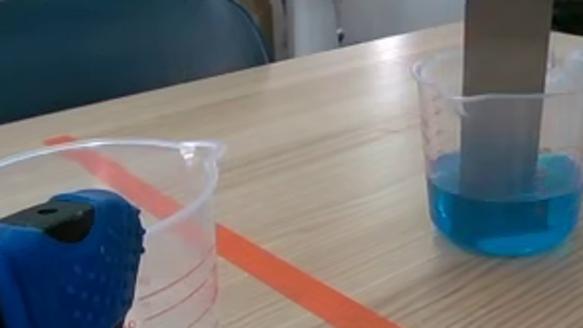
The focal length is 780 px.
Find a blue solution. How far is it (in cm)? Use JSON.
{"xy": [534, 224], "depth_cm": 37.2}
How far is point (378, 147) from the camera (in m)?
0.532
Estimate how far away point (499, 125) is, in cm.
34.5
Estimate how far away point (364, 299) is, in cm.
35.3
